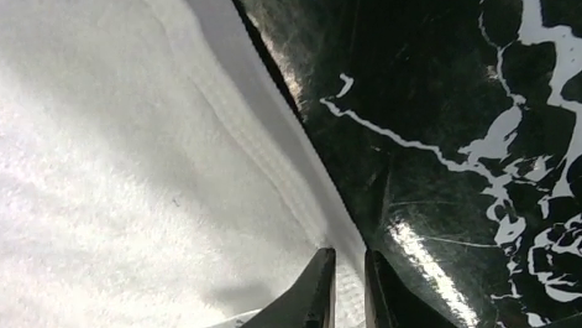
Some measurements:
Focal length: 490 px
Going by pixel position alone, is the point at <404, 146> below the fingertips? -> No.
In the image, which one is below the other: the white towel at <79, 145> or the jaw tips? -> The jaw tips appear below the white towel at <79, 145> in the image.
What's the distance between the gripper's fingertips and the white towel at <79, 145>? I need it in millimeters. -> I'd put it at 86 millimeters.
